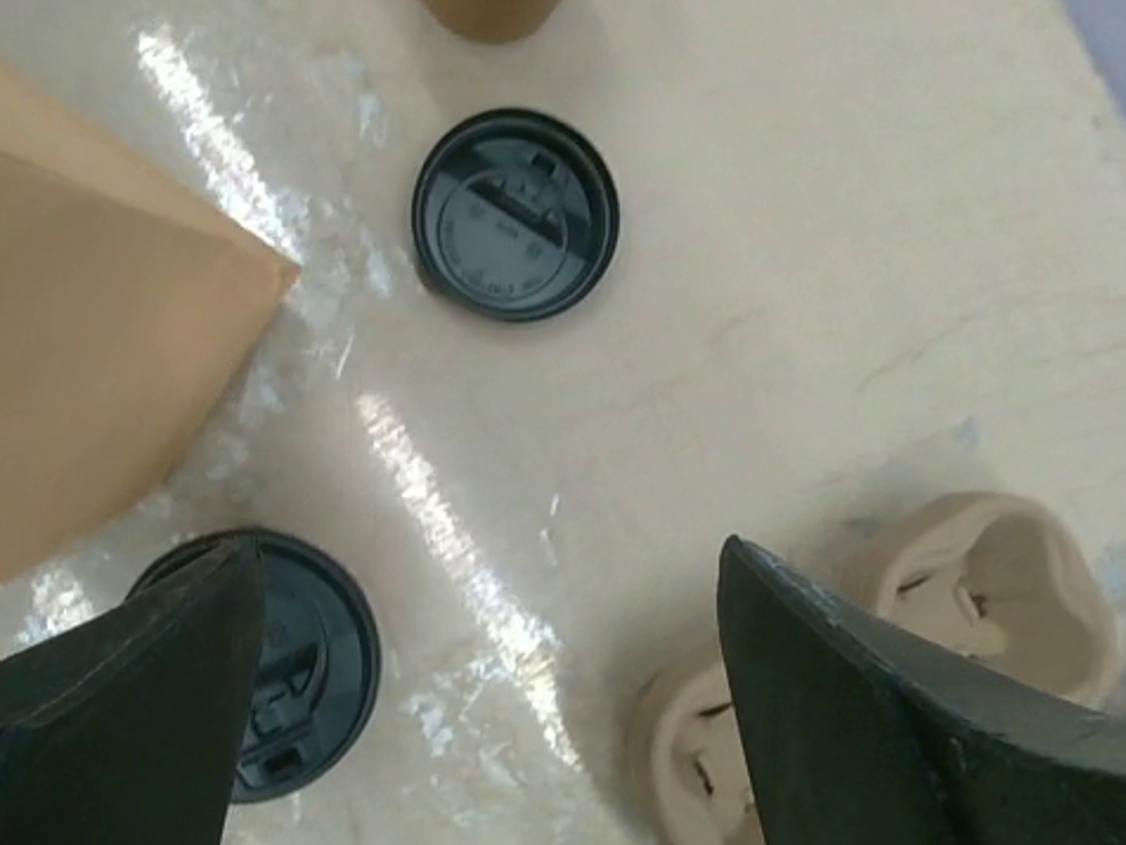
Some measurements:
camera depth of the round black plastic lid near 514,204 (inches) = 16.4
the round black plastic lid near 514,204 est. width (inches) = 3.6
